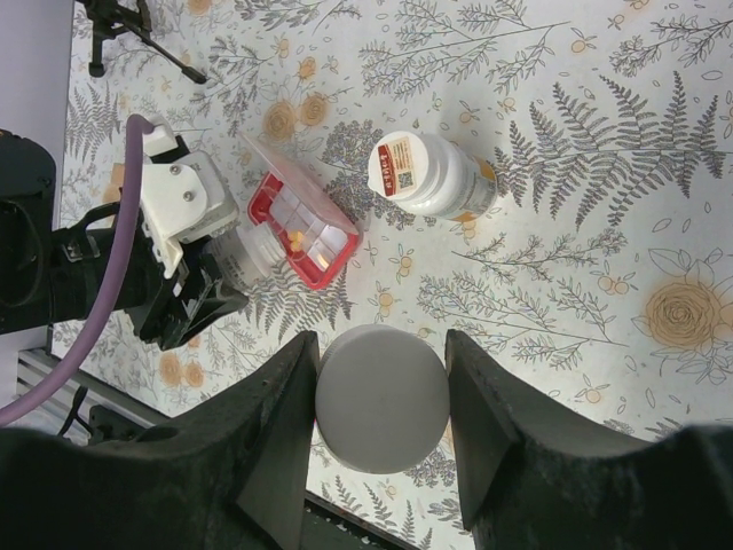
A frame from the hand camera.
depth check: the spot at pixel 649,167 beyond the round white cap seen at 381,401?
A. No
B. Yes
B
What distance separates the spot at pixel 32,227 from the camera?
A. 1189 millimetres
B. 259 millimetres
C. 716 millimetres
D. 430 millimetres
B
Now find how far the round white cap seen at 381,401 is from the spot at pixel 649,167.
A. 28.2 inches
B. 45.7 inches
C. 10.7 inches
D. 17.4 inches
C
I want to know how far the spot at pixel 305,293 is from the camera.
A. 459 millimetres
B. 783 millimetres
A
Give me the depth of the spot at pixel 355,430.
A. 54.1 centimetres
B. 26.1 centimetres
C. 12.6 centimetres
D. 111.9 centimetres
C
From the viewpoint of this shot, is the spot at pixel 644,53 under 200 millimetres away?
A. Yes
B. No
B
